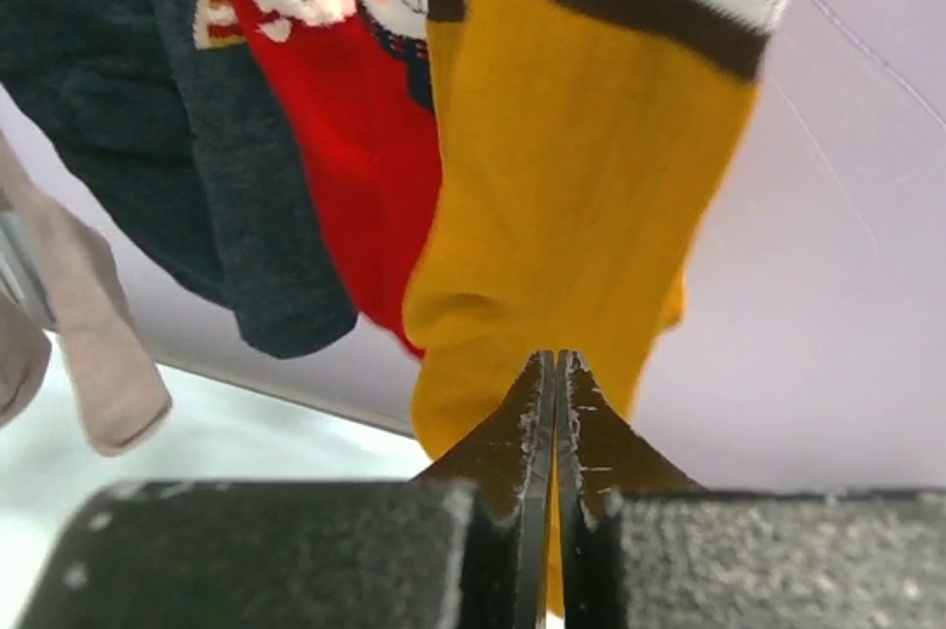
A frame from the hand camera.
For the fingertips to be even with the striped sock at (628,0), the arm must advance 4.7 centimeters.
